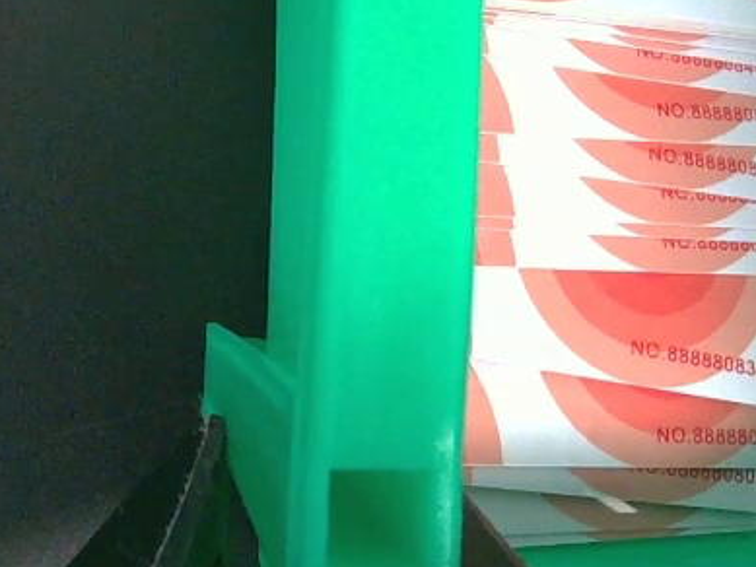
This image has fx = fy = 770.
the card at x=687, y=333 observed depth ... 0.128 m.
sideways move to the card at x=687, y=333 ... Right 0.066 m.
